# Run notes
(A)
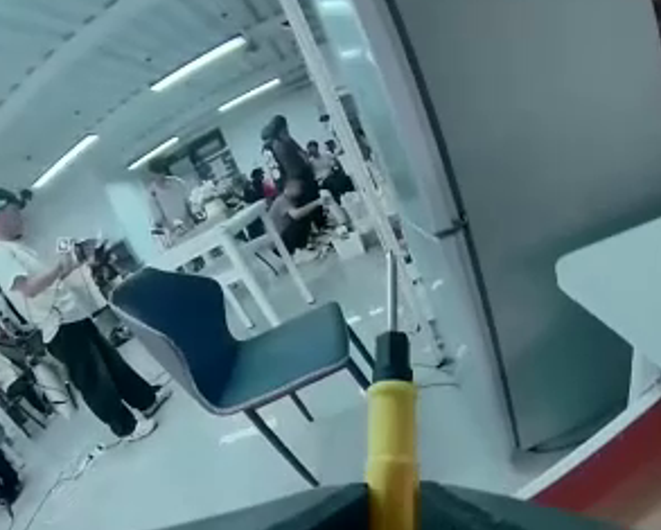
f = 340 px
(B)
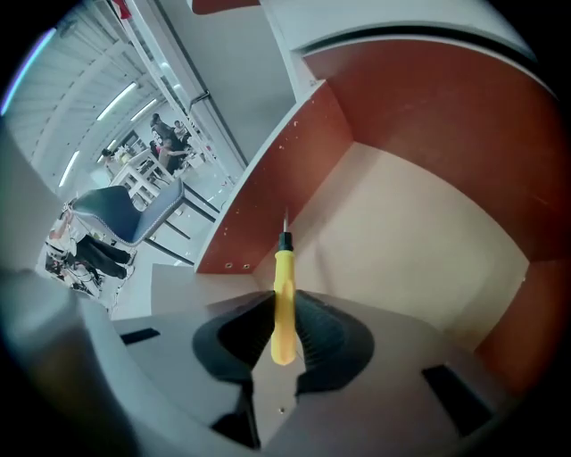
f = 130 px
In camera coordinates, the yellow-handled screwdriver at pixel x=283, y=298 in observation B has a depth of 4.2 in.
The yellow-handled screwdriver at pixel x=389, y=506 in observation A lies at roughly 3.7 in from the camera.
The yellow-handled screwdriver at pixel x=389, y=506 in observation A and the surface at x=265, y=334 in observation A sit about 43.4 in from each other.
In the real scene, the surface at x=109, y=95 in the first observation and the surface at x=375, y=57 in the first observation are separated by 186.7 in, point to point.
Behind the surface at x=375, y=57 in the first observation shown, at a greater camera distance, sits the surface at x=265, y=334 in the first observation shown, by 27.5 in.
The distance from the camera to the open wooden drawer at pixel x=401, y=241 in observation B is 4.2 in.
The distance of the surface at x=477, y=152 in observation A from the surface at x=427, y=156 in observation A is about 3.2 in.
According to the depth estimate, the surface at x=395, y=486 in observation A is 3.8 in from the camera.
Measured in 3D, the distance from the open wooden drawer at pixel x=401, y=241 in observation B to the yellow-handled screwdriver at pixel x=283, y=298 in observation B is 4.9 in.
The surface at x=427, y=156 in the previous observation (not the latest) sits 19.5 in from the camera.
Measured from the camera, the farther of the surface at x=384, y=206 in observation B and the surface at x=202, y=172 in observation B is the surface at x=202, y=172 in observation B.
